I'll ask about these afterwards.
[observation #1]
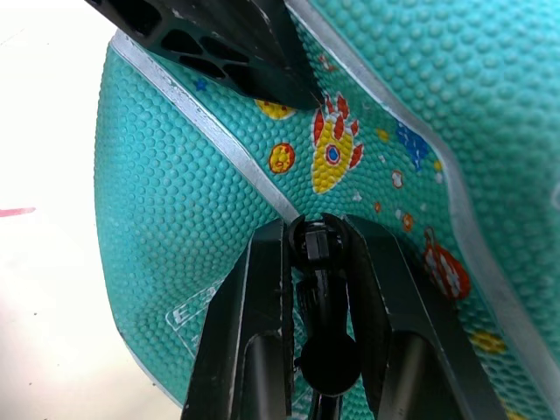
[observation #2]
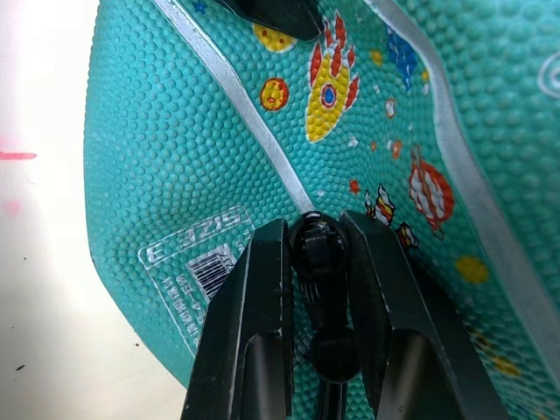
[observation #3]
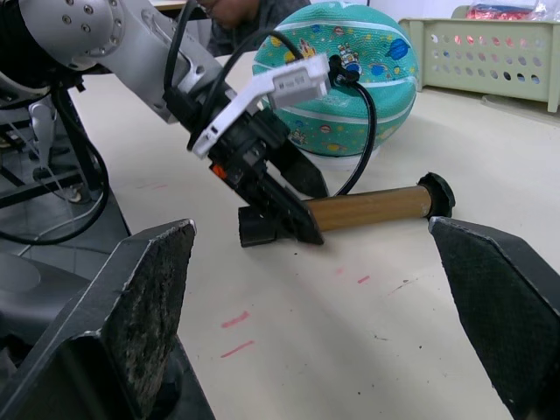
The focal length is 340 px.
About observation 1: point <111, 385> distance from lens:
0.135 m.
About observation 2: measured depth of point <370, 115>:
0.086 m.
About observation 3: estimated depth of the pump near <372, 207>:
0.286 m.
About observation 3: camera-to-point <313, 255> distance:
0.268 m.
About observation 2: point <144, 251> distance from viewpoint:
0.096 m.
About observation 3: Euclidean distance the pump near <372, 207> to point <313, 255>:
0.065 m.
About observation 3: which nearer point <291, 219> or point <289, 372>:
Point <289, 372>.
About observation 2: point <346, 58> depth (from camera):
0.087 m.
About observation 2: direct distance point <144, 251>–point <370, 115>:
0.071 m.
